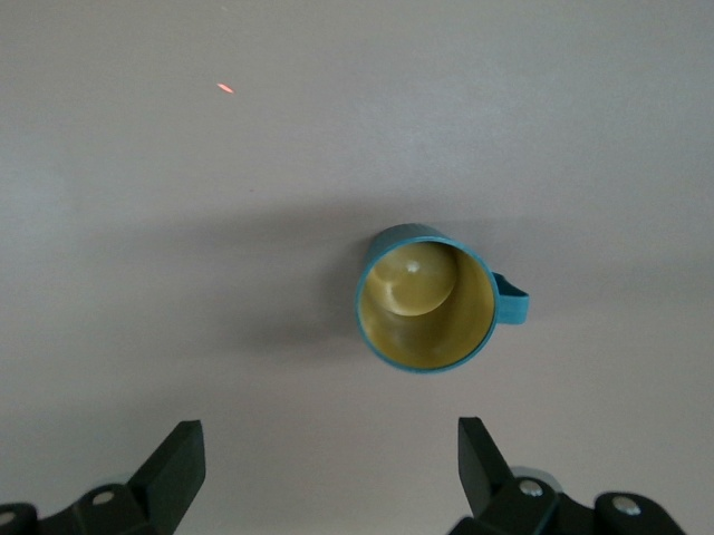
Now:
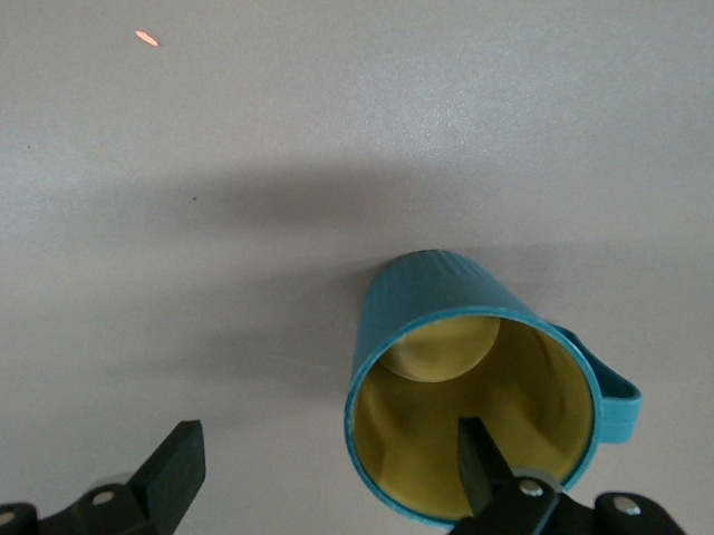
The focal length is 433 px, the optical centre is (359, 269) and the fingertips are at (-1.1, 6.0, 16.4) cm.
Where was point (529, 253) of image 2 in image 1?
[475, 224]
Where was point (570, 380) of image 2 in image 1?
[485, 286]
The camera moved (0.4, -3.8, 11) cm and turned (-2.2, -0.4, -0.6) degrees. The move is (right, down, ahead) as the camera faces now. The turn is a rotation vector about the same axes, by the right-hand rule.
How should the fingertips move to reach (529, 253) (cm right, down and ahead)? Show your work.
Match in image 1: (475, 224)
Lens distortion: small
Without the rotation = (475, 224) rotated by (2.2, 0.4, 0.6) degrees = (479, 208)
Shift in x = 479 - 529 = -50 px
Pixels from centre = 479 - 359 = 120 px
Depth = (focal length · move right - pixels from centre · move ahead) / shift = (433 · 0.4 - 120 · 11) / (-50) = (173.2 - 1320) / (-50) = -1146.8 / (-50) = 22.9 cm
Right of the camera = (x - centre x) · depth / focal length = (529 - 359) · 22.9 / 433 = 9.0 cm
Down from the camera = (y - centre y) · depth / focal length = (253 - 269) · 22.9 / 433 = -0.8 cm
Offset = (right, down, depth) - fingertips = (9.0, -0.8, 22.9) - (-1.1, 6.0, 16.4) = (10.1, -6.8, 6.5) cm
Between the fingers? no
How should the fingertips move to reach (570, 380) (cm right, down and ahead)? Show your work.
Match in image 1: (485, 286)
Lens distortion: small
Without the rotation = (485, 286) rotated by (2.2, 0.4, 0.6) degrees = (488, 271)
Shift in y = 271 - 380 = -109 px
Pixels from centre = 271 - 269 = 2 px
Depth = (focal length · move down - pixels from centre · move ahead) / shift = (433 · (-3.8) - 2 · 11) / (-109) = (-1645.4 - 22) / (-109) = -1667.4 / (-109) = 15.3 cm
Right of the camera = (x - centre x) · depth / focal length = (570 - 359) · 15.3 / 433 = 7.5 cm
Down from the camera = (y - centre y) · depth / focal length = (380 - 269) · 15.3 / 433 = 3.9 cm
Offset = (right, down, depth) - fingertips = (7.5, 3.9, 15.3) - (-1.1, 6.0, 16.4) = (8.6, -2.1, -1.1) cm
Between the fingers? no
